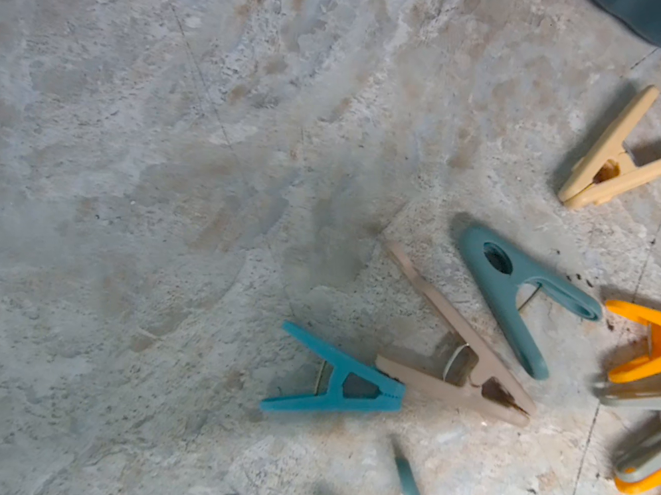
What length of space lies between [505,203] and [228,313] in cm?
11.1

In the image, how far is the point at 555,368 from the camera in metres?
0.157

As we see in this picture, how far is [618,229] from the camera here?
0.529ft

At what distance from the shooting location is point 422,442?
0.523 feet

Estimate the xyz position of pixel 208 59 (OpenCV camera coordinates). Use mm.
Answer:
(-43, -67, 185)

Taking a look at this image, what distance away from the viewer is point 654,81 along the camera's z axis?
0.167 m

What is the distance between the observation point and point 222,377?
169 millimetres

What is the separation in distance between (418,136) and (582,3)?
93 millimetres

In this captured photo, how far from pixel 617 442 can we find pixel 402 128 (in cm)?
14.2

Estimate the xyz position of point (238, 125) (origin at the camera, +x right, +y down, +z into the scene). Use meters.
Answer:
(-0.032, -0.043, 0.180)

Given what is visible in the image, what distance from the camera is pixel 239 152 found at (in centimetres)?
17.9

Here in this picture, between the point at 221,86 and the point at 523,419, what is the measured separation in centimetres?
16.0

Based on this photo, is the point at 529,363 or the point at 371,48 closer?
the point at 529,363

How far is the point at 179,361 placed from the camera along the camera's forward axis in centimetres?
17.1

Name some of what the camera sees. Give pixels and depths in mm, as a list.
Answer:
- table (6, 196): 184 mm

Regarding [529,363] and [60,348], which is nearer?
[529,363]

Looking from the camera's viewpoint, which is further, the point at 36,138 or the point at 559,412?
the point at 36,138

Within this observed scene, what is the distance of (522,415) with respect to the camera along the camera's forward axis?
0.145 m
